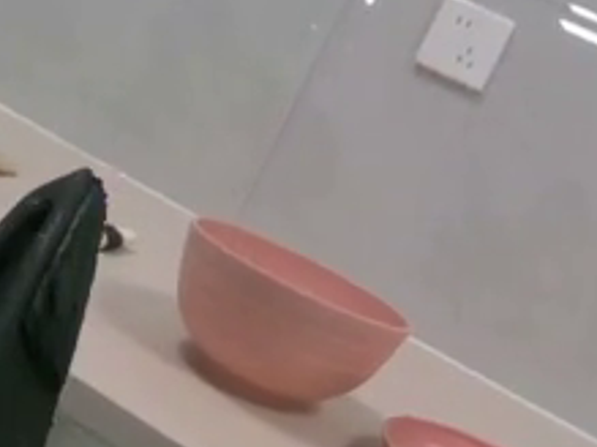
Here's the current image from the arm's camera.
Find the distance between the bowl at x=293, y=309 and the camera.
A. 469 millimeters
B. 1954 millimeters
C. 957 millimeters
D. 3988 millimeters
A
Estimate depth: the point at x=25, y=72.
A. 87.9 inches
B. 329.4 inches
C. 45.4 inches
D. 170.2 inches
C
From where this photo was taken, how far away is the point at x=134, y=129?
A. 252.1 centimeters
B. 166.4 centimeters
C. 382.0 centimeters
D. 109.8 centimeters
D
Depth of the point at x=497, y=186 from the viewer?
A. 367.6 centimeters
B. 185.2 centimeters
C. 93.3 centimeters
C
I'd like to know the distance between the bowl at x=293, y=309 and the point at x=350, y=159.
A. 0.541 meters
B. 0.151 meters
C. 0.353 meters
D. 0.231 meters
A
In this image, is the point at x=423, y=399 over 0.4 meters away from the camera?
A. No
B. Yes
B
